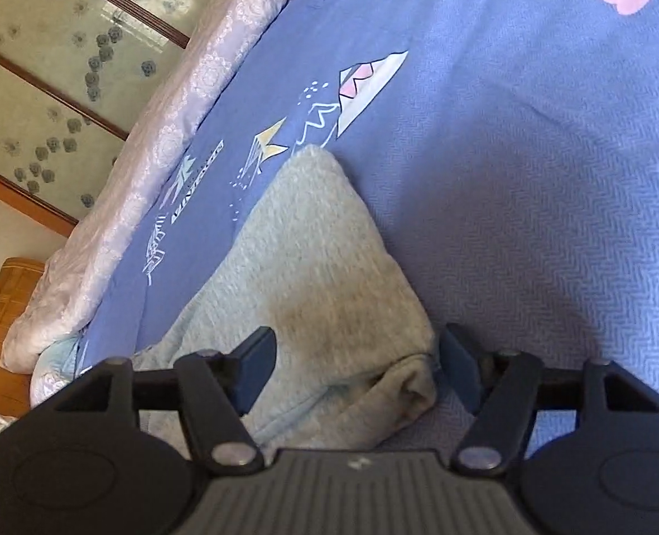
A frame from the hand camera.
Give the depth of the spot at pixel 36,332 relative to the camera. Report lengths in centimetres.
That's 116 centimetres.
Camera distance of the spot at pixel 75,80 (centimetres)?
Somewhere near 186 centimetres.
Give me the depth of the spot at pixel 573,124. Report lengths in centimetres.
Roughly 14 centimetres.
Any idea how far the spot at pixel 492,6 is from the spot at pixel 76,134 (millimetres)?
Close to 2468 millimetres.
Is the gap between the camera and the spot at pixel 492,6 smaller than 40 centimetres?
Yes.
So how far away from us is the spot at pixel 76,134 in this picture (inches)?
79 inches from the camera.
